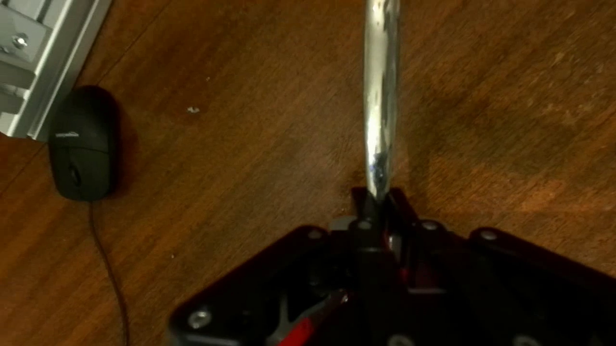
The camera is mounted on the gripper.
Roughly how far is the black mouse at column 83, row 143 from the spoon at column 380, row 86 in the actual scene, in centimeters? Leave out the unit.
27.8

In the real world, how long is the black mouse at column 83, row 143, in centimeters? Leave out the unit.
10.4

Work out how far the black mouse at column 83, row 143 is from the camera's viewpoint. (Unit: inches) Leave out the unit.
12.0

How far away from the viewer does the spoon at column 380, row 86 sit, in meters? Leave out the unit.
0.138

